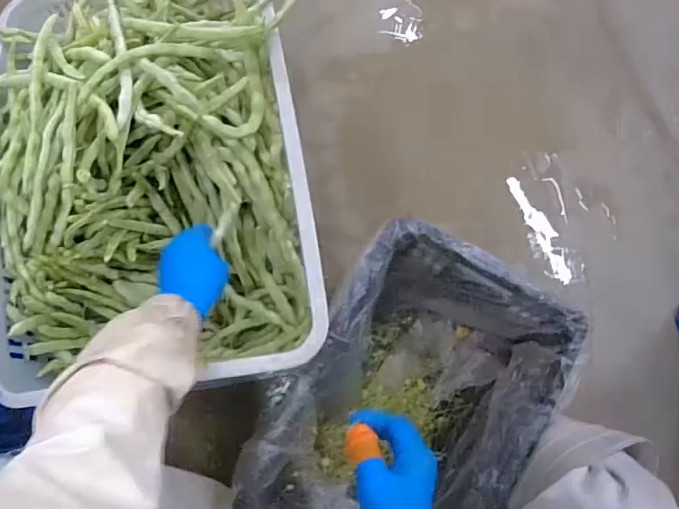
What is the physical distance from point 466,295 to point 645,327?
37.2 centimetres

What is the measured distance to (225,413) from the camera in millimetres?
747

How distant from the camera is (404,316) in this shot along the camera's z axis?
0.77 meters

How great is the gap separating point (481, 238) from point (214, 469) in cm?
53.5

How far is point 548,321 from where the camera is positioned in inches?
23.27

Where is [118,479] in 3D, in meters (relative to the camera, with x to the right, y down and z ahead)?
(-0.141, 0.141, 0.300)

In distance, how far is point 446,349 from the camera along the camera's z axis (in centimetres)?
75.4

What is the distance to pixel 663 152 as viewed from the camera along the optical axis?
81.7cm

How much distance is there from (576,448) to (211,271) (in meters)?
0.41

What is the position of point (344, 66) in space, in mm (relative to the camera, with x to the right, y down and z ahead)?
(9, -315, 862)

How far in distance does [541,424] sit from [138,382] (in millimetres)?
432

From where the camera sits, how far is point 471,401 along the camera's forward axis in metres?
0.74

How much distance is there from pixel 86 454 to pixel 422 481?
0.790 feet

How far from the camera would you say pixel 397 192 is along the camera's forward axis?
0.82 m

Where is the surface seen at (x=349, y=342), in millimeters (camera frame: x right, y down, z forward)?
(11, 97, 590)

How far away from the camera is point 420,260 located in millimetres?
671

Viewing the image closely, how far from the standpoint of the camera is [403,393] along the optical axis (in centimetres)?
73.3
